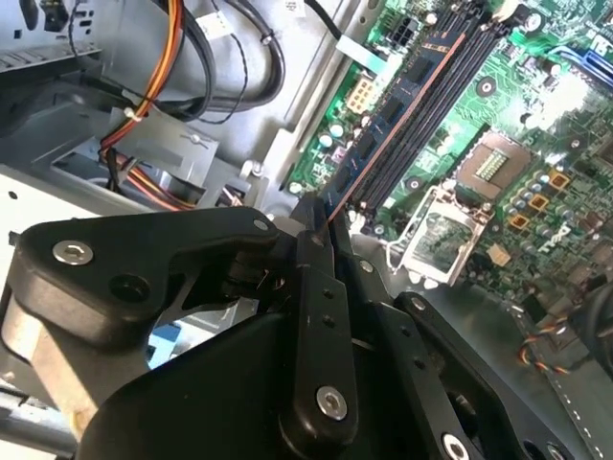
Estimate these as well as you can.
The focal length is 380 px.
Input: Which sits further from the lens, the spot at [329, 252] or the spot at [105, 51]?
Output: The spot at [105, 51].
Input: Which sits further from the lens, the spot at [92, 48] or the ram at [403, 104]?
Output: The spot at [92, 48].
Input: Which sits further from the lens, the spot at [400, 184] or the spot at [327, 341]?
Output: The spot at [400, 184].
Input: Check: the spot at [514, 136] nearer than 20 cm to camera?
Output: No.
